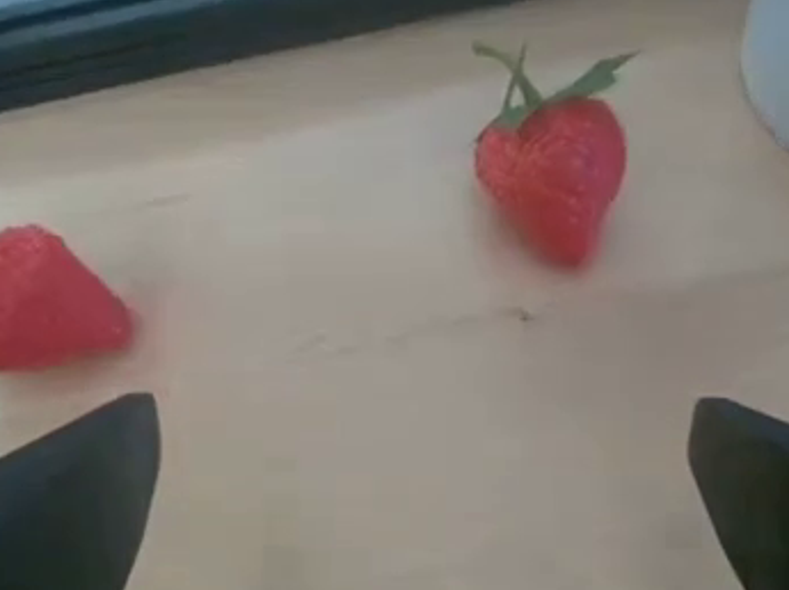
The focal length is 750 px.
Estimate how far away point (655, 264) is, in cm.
16.4
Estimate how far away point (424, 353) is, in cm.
16.0
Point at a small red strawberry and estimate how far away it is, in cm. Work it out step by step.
Position in the image: (552, 142)
Endpoints: (477, 152), (625, 161)
Span in pixels = √((625 - 477)² + (161 - 152)²) = 148 px
Physical span ≈ 3.1 cm
Distance = focal length × physical span / span in pixels = 750 × 3.1 / 148 = 15.7 cm
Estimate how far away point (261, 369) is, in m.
0.164
